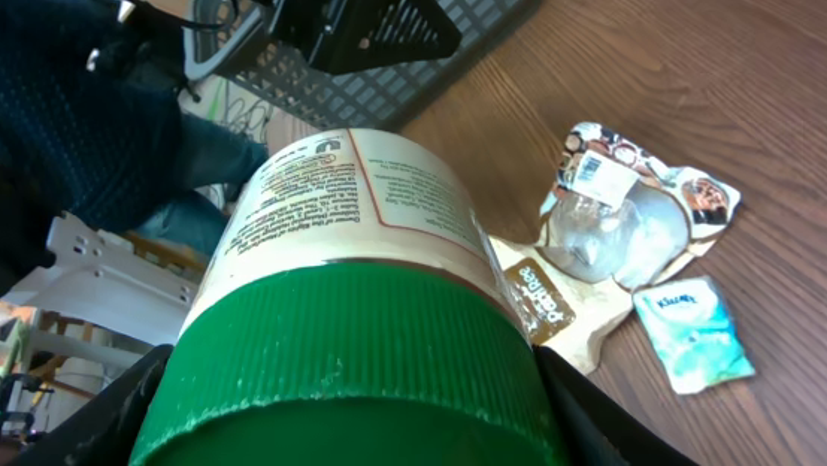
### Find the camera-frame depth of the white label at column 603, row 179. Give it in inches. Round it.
17 in

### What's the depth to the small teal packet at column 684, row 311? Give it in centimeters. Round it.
35 cm

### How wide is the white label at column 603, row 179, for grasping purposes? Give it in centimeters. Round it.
5 cm

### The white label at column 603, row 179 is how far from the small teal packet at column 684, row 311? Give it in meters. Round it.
0.13 m

